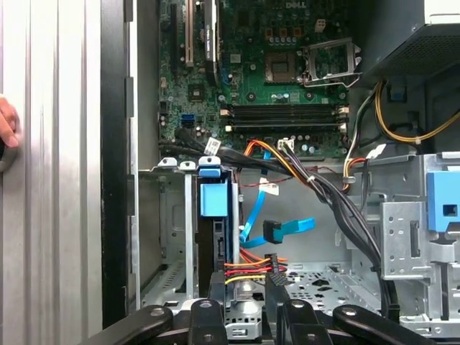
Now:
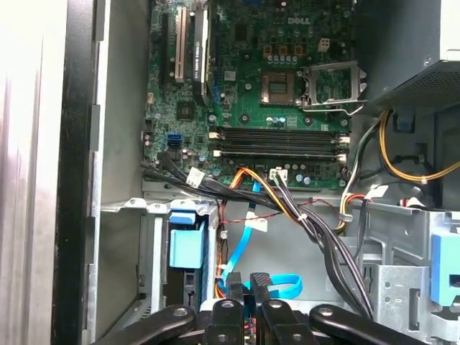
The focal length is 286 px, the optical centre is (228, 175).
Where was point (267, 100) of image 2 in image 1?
[270, 79]
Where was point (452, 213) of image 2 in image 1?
[442, 153]
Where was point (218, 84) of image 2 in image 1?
[226, 66]
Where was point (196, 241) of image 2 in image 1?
[222, 192]
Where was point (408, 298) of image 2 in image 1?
[409, 229]
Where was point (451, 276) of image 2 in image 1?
[444, 206]
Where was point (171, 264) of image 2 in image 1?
[202, 214]
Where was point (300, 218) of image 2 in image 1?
[308, 180]
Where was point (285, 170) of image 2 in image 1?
[292, 140]
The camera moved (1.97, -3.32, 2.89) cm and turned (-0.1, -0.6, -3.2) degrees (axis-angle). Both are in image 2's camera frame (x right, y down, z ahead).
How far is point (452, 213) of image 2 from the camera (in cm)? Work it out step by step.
Match in image 1: (442, 153)
Lens distortion: small
Corrected for the turn = (442, 153) rotated by (0.1, 0.6, 3.2) degrees = (448, 164)
Parallax in y = 164 - 213 = -49 px
Pixels from centre = 164 - 175 = -11 px
Depth = (focal length × move down - pixels from centre × move ahead) / parallax = (286 × (-3.32) - (-11) × 2.89) / (-49) = (-949.52 - (-31.79)) / (-49) = -917.73 / (-49) = 18.7 cm
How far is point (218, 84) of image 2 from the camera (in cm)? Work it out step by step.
Match in image 1: (226, 66)
Lens distortion: small
Corrected for the turn = (226, 66) rotated by (0.1, 0.6, 3.2) degrees = (235, 66)
Parallax in y = 66 - 84 = -18 px
Pixels from centre = 66 - 175 = -109 px
Depth = (focal length × move down - pixels from centre × move ahead) / parallax = (286 × (-3.32) - (-109) × 2.89) / (-18) = (-949.52 - (-315.01)) / (-18) = -634.51 / (-18) = 35.3 cm
